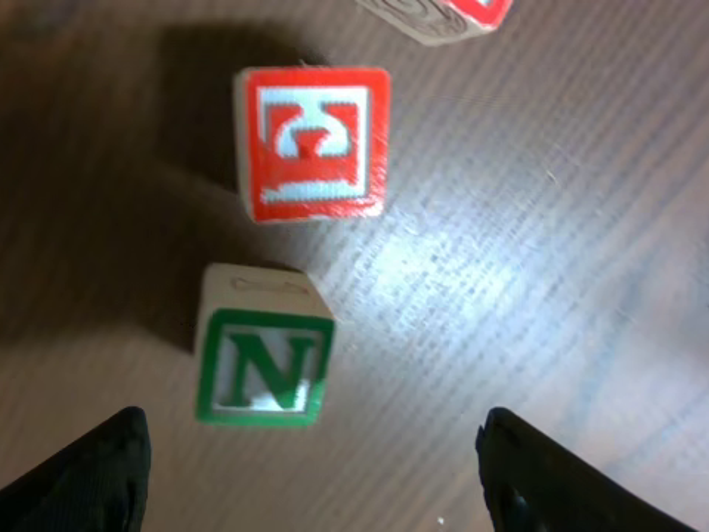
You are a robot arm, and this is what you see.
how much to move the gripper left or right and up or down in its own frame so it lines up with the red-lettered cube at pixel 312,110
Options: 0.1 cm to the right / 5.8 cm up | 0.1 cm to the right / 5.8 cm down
0.1 cm to the right / 5.8 cm up
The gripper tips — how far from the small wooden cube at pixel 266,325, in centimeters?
2.5 cm.
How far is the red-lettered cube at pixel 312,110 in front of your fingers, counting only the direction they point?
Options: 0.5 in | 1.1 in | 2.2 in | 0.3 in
1.1 in
